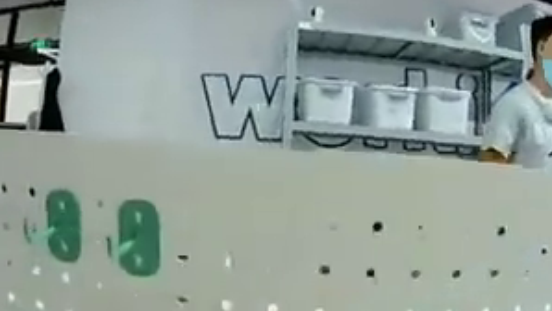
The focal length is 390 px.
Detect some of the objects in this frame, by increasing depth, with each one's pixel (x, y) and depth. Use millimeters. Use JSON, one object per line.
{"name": "white storage bin", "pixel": [323, 100], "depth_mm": 2060}
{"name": "white storage bin", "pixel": [438, 110], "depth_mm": 2070}
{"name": "white storage bin", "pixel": [376, 106], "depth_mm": 2074}
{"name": "white storage bin", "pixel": [476, 28], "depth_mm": 2118}
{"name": "metal shelf", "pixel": [389, 45], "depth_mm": 2219}

